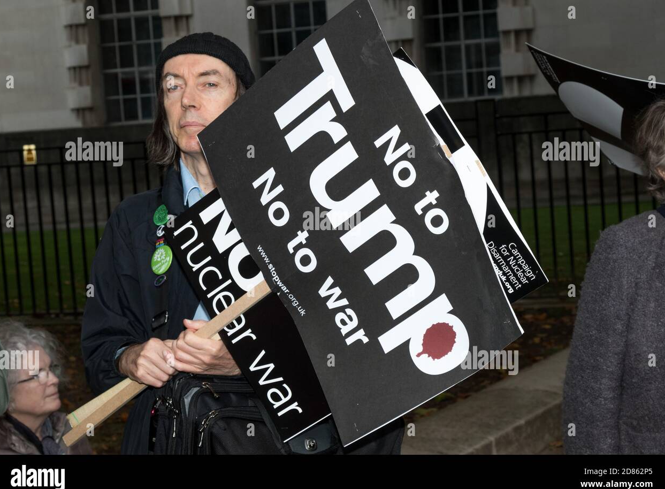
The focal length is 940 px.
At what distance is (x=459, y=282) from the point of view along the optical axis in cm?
209

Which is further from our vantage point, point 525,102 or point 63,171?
point 525,102

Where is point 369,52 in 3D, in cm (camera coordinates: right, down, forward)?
(8, -43, 212)

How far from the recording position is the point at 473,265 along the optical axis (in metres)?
2.08

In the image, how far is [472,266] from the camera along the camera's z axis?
2.08 metres

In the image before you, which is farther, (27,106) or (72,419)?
(27,106)

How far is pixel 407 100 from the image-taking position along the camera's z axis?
2.11 metres

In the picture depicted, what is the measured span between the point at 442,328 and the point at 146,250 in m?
0.81

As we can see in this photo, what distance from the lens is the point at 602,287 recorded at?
2432mm

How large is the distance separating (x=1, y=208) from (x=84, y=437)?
17.0 metres

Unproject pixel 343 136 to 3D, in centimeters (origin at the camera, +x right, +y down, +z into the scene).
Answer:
(2, -25, 216)

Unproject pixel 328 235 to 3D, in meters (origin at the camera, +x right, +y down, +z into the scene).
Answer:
(-0.01, -0.02, 2.15)

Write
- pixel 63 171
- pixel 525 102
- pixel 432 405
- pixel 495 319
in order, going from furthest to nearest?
1. pixel 525 102
2. pixel 63 171
3. pixel 432 405
4. pixel 495 319

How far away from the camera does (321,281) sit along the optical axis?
215cm

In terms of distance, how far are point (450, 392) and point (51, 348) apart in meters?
3.83

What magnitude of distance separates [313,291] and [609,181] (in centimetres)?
1477

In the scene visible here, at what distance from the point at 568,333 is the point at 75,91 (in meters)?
14.6

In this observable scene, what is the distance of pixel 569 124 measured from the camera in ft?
50.5

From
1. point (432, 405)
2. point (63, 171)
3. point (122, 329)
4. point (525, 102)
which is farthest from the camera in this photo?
point (525, 102)

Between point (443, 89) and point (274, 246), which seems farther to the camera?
point (443, 89)

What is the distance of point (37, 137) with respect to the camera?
19.2 m

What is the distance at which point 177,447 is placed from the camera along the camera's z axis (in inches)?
86.8

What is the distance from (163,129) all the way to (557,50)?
15.8 metres
